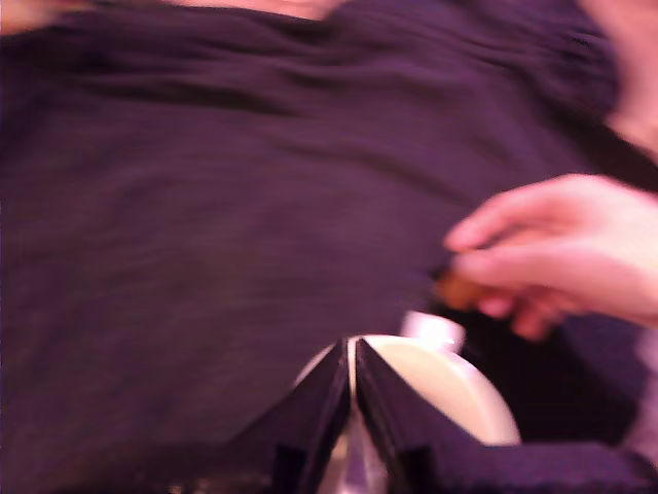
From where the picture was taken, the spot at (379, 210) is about 34 centimetres away.
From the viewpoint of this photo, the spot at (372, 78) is 38 centimetres away.
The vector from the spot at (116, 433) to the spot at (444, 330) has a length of 18 centimetres.
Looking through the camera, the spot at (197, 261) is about 30 centimetres away.
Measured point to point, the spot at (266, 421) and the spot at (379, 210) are 26 centimetres apart.
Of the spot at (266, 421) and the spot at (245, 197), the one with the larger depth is the spot at (245, 197).
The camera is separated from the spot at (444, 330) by 22 centimetres.
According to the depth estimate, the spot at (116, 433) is 24 centimetres from the camera.
